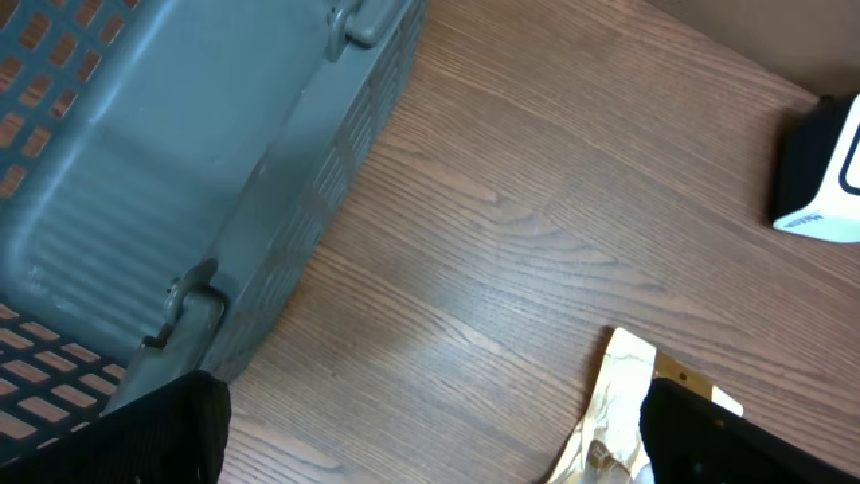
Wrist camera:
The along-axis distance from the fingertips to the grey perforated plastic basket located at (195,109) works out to 0.342 meters.
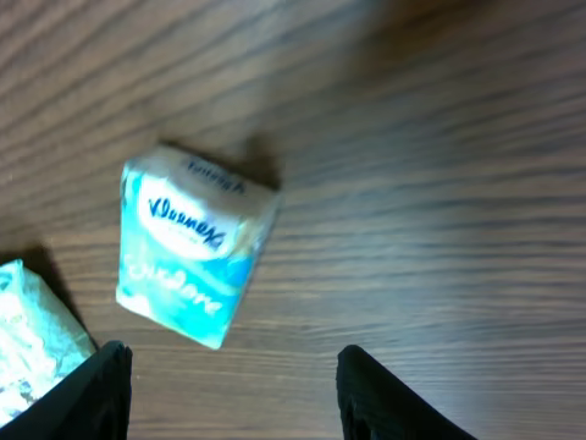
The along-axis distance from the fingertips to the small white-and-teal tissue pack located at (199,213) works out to 0.048 meters.
